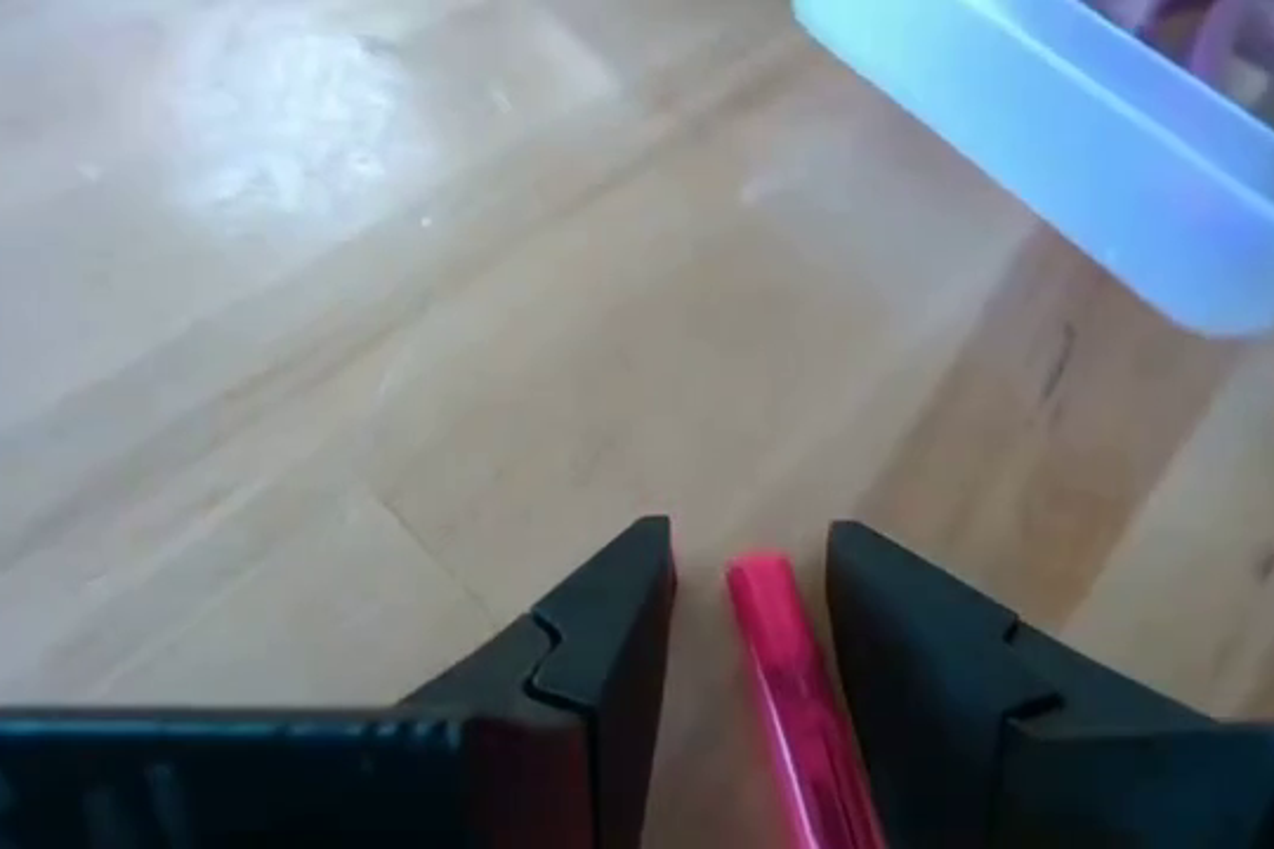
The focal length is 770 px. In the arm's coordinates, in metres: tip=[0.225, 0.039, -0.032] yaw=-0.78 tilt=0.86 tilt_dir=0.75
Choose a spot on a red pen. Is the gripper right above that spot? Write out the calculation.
Red pen: pixel (819, 779)
Where the gripper would land: (753, 574)
Offset right in the image ≈ 0.008 m
Offset up in the image ≈ -0.027 m
Image right, in the arm's axes = (cos(yaw), sin(yaw)) = (cos(-0.78), sin(-0.78)) = (0.711, -0.703)
Image up, in the arm's axes = (-sin(yaw), cos(yaw)) = (0.703, 0.711)
Move = offset right * image right + offset up * image up = 0.008 * (0.711, -0.703) + (-0.027) * (0.703, 0.711) = (-0.013, -0.025) m
Goal = tip + move = (0.225, 0.039) + (-0.013, -0.025) = (0.212, 0.014) m
Length of the move = sqrt((-0.013)^2 + (-0.025)^2) = 0.028 m
Lined up (within 0.02 m)? 0.028 >= 0.02, so no
